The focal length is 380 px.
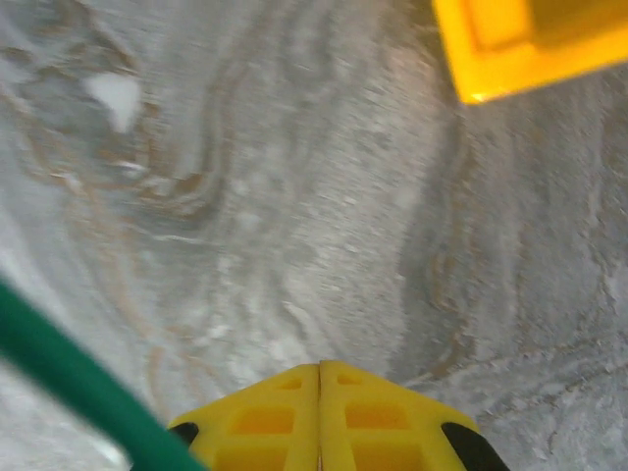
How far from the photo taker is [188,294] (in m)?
0.167

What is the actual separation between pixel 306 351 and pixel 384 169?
0.309ft

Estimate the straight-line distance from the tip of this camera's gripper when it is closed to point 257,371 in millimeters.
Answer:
98

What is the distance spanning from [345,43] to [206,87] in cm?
6.1

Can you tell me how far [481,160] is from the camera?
0.606 feet

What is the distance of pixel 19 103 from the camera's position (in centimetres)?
13.9

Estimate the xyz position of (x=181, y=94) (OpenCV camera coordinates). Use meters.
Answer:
(-0.053, -0.056, 0.150)

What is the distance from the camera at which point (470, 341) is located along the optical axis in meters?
0.206

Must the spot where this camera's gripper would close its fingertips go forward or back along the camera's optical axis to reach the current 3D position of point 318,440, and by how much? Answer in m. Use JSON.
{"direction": "back", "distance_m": 0.034}

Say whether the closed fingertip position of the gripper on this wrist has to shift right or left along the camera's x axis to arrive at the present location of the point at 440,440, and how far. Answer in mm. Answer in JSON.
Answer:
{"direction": "right", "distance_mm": 18}

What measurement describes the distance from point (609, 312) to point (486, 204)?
113 mm

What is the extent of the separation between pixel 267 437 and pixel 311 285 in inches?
4.69

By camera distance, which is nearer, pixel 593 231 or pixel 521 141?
pixel 521 141

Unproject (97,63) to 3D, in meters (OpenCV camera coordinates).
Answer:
(-0.081, -0.064, 0.142)

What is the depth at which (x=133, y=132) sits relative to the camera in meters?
0.149

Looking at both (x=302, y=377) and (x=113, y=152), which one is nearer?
(x=302, y=377)

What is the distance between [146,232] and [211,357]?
6.4 cm

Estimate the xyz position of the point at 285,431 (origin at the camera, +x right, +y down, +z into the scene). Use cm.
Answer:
(-0.6, 3.6, 7.0)

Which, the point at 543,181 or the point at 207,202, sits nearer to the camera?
the point at 207,202

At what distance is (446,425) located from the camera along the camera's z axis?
0.204 ft

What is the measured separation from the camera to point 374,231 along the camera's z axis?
0.591 feet

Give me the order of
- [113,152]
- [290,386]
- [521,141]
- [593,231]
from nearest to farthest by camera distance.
[290,386] < [113,152] < [521,141] < [593,231]

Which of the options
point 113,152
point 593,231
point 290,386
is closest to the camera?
point 290,386

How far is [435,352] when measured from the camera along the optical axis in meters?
0.202

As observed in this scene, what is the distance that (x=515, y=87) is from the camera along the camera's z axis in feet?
0.442

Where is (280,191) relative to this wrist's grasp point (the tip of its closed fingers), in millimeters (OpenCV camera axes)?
(-16, -55, 73)

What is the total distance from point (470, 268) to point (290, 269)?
9.3 centimetres
